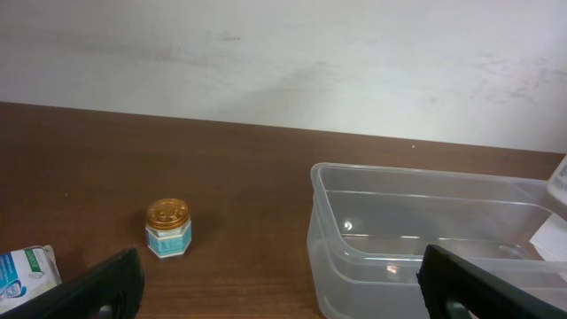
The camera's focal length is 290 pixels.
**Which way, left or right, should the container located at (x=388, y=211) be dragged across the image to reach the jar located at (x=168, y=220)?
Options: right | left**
left

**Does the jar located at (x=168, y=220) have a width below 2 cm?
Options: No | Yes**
No

